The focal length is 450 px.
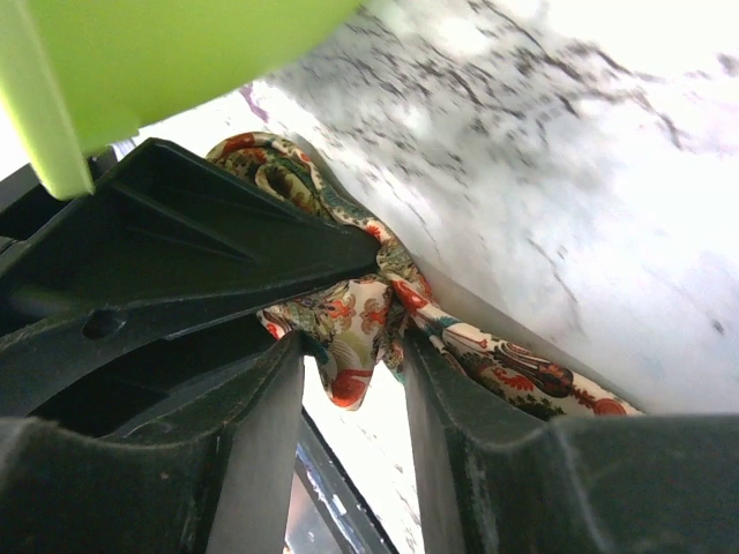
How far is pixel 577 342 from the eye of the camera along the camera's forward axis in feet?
0.320

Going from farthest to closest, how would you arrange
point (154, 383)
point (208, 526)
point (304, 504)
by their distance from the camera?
point (304, 504) → point (154, 383) → point (208, 526)

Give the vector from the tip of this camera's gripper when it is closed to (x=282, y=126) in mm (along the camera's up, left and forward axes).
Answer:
(81, 30, 32)

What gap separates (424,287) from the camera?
0.443ft

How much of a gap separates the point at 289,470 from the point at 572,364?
74 millimetres

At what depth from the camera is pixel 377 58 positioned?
11.8 centimetres

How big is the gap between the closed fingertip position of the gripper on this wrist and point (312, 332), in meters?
0.017

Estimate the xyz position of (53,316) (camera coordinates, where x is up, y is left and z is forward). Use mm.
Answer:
(-8, 71, 100)

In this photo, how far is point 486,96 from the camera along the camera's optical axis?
9.4 centimetres

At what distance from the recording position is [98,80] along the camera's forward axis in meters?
0.065

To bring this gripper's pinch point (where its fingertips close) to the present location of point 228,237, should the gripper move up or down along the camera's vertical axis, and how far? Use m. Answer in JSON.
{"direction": "up", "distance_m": 0.032}

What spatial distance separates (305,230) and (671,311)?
9.9cm

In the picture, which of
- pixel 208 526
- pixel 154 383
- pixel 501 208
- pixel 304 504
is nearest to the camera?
pixel 208 526

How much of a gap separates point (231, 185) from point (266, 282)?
38 millimetres

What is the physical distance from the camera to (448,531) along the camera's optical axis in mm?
70

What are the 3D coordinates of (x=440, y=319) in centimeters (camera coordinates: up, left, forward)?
(-1.1, -1.8, 12.3)

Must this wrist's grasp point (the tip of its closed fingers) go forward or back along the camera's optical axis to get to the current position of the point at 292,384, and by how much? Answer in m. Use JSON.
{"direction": "back", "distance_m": 0.027}

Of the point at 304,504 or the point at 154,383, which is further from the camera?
the point at 304,504

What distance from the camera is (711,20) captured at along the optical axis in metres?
0.059

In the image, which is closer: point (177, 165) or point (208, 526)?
point (208, 526)

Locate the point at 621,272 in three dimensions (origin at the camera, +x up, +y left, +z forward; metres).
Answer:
(0.001, -0.046, 0.083)

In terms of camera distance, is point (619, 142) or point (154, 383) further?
point (154, 383)

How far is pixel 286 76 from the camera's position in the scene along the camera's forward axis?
0.163m

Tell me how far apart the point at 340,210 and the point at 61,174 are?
9.0 cm

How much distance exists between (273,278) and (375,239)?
0.036 m

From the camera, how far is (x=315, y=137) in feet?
0.531

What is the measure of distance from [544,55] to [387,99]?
5.0cm
